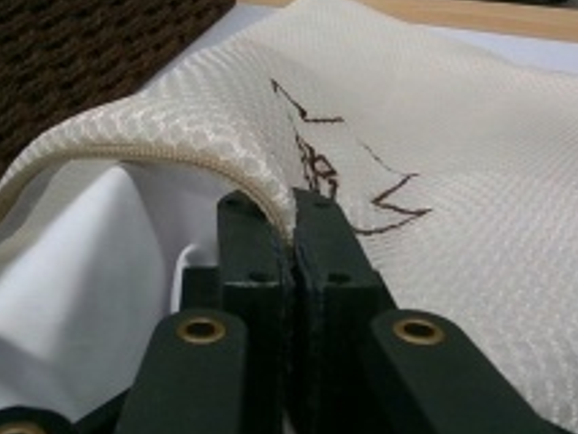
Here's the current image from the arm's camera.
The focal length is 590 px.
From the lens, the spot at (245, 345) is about 7.0 cm away.
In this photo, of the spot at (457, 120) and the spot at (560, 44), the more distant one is the spot at (560, 44).
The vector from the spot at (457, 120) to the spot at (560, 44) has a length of 11.6 cm.
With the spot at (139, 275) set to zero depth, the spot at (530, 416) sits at -7.1 cm.
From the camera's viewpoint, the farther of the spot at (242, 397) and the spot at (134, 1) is the spot at (134, 1).
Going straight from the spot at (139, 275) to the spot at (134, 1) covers 25.9 cm.
